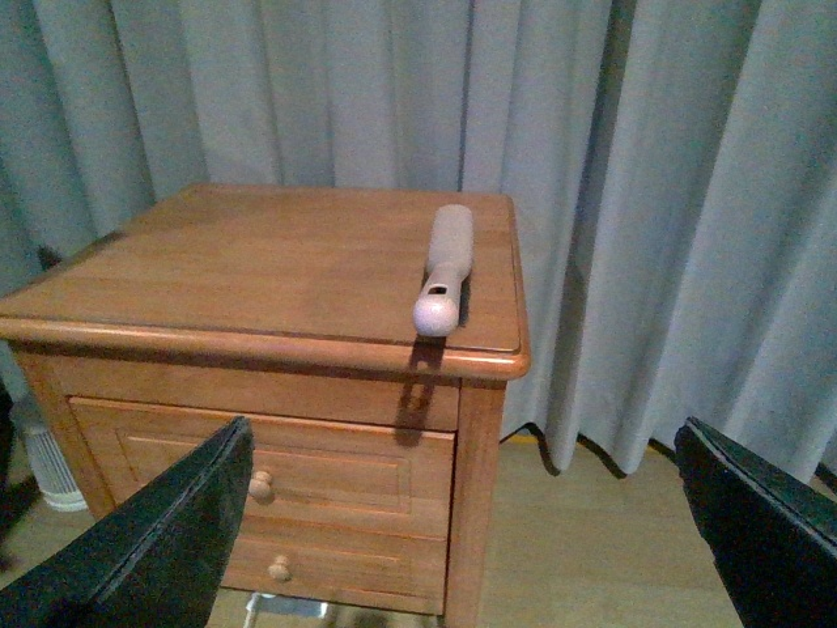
The gap between the jaw tips and the wooden two-drawer nightstand is about 37.7cm.
